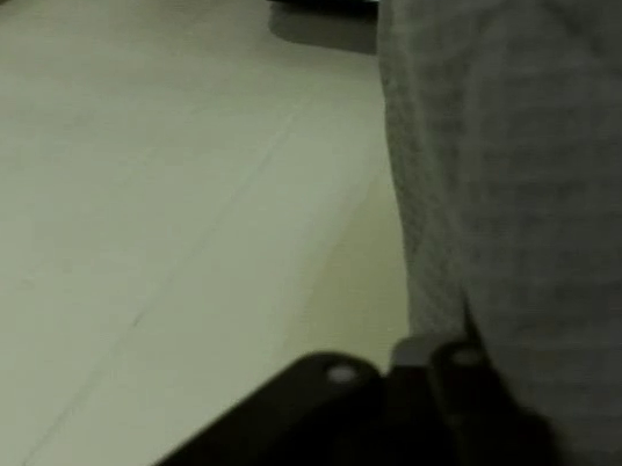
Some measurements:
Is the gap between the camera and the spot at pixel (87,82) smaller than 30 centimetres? nope
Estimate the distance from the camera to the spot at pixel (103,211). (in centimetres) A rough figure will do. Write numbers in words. fifty-eight centimetres
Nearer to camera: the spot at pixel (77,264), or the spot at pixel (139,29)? the spot at pixel (77,264)
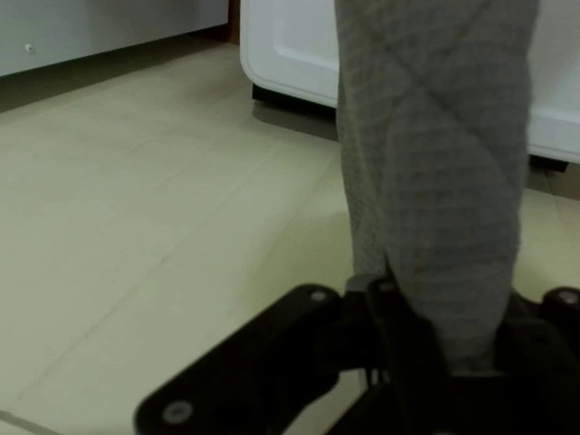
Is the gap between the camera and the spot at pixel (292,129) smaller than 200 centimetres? yep
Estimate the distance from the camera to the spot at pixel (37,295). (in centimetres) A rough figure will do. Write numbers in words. forty centimetres
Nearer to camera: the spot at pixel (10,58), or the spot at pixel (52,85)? the spot at pixel (10,58)
